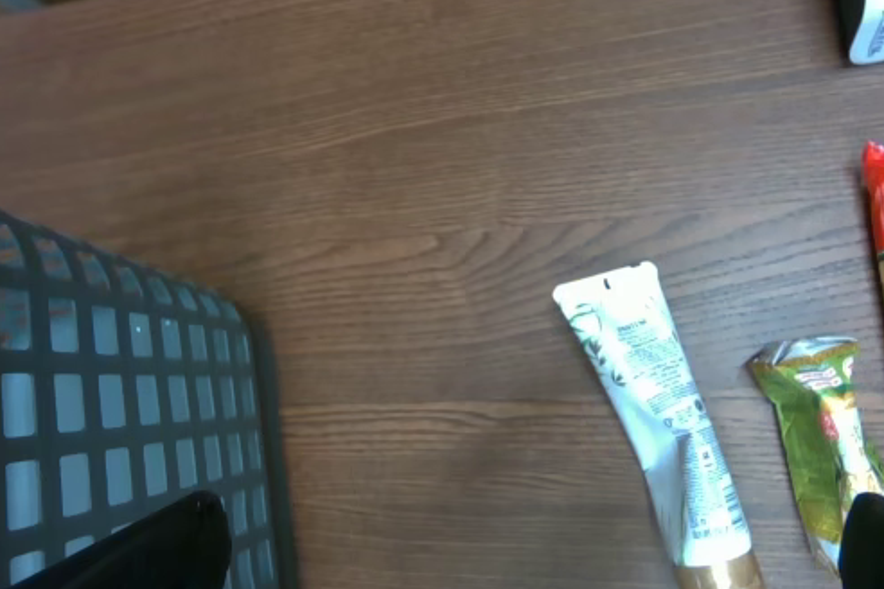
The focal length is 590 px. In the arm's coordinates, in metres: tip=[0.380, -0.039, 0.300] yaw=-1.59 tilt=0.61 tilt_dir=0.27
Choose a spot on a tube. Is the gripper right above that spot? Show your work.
Tube: pixel (613, 302)
Spot straight below the gripper: (610, 426)
Gap right in the image ≈ 0.004 m
Gap up in the image ≈ 0.080 m
Image right, in the arm's axes = (cos(yaw), sin(yaw)) = (cos(-1.59), sin(-1.59)) = (-0.019, -1.000)
Image up, in the arm's axes = (-sin(yaw), cos(yaw)) = (1.000, -0.019)
Move = gap right * image right + gap up * image up = 0.004 * (-0.019, -1.000) + 0.080 * (1.000, -0.019) = (0.080, -0.006) m
Target = tip + move = (0.380, -0.039) + (0.080, -0.006) = (0.460, -0.045) m
Length of the move = sqrt(0.080^2 + (-0.006)^2) = 0.080 m
Lined up (within 0.02 m)? 0.080 >= 0.02, so no
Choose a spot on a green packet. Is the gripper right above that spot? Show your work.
Green packet: pixel (800, 369)
Spot straight below the gripper: (610, 426)
Gap right in the image ≈ 0.108 m
Gap up in the image ≈ 0.037 m
Image right, in the arm's axes = (cos(yaw), sin(yaw)) = (cos(-1.59), sin(-1.59)) = (-0.019, -1.000)
Image up, in the arm's axes = (-sin(yaw), cos(yaw)) = (1.000, -0.019)
Move = gap right * image right + gap up * image up = 0.108 * (-0.019, -1.000) + 0.037 * (1.000, -0.019) = (0.035, -0.109) m
Target = tip + move = (0.380, -0.039) + (0.035, -0.109) = (0.415, -0.148) m
Length of the move = sqrt(0.035^2 + (-0.109)^2) = 0.114 m
Lined up (within 0.02 m)? 0.114 >= 0.02, so no
